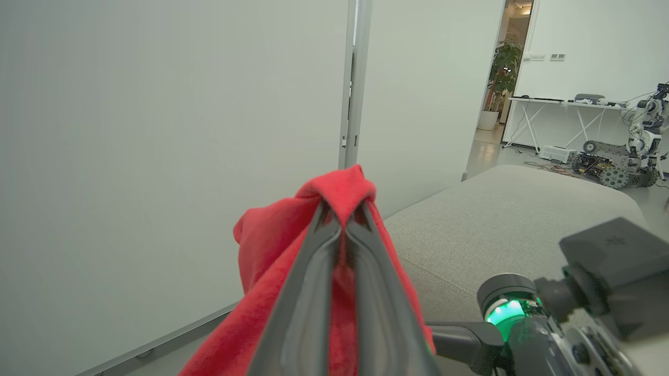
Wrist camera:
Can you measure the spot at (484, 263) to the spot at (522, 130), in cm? 420.4 centimeters
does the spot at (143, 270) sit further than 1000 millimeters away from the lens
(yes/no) No
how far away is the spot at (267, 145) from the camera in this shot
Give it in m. 0.609 meters
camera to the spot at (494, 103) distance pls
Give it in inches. 159.9 inches
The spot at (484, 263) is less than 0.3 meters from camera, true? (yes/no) No
